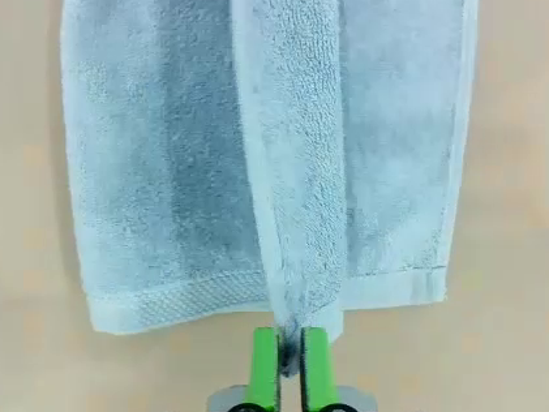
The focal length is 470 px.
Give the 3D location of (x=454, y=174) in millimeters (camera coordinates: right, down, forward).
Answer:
(82, -15, 205)

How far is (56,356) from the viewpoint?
0.211 m

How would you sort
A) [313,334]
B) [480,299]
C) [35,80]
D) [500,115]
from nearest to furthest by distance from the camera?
1. [313,334]
2. [35,80]
3. [500,115]
4. [480,299]

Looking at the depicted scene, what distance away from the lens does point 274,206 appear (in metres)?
0.143

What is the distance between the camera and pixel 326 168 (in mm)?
150

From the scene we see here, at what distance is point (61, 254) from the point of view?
196 mm

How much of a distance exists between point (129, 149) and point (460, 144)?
14.3cm

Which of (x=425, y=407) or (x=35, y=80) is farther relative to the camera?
(x=425, y=407)

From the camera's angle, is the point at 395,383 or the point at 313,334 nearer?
the point at 313,334

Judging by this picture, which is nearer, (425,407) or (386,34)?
(386,34)

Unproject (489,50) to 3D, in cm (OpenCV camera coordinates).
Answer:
(9.7, -7.2, 19.1)

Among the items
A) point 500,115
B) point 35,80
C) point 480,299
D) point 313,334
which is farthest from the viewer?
point 480,299

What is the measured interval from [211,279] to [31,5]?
0.139m

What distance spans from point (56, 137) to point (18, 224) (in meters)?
0.044

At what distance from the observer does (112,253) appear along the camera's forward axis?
185 mm

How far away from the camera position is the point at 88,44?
0.552 ft

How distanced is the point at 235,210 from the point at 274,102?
61 millimetres

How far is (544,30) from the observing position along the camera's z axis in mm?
190

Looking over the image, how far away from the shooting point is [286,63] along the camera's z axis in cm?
14.6

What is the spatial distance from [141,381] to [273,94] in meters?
0.159

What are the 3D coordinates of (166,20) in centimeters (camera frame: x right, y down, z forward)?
(-4.1, -7.2, 16.9)

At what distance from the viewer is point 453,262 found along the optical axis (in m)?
0.222

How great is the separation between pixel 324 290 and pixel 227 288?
0.067m
